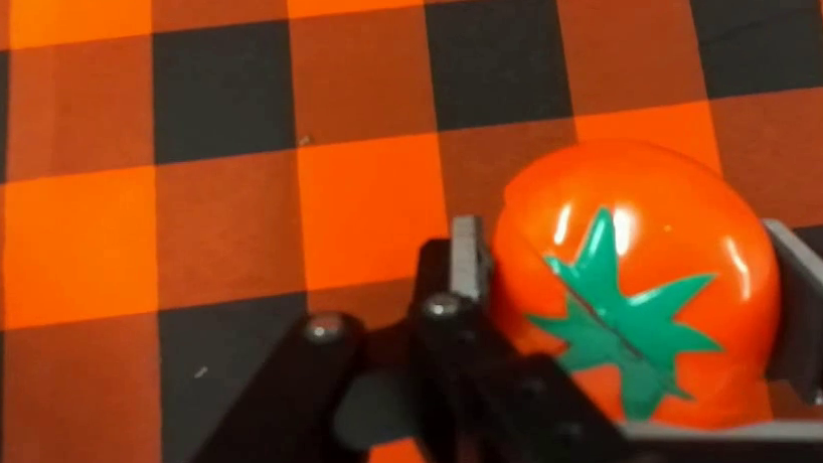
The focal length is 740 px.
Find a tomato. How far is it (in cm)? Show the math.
Location: (637, 266)
Edge pixels: (496, 271), (777, 293)
Size in the image = sqrt((777 - 496)^2 + (293 - 271)^2) = 282 px
Real size: about 5.4 cm
Distance from the camera = focal length * real size / size in the image = 740 * 5.4 / 282 = 14.2 cm
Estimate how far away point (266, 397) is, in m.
0.101
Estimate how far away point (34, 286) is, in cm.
20.2
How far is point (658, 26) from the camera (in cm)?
22.2
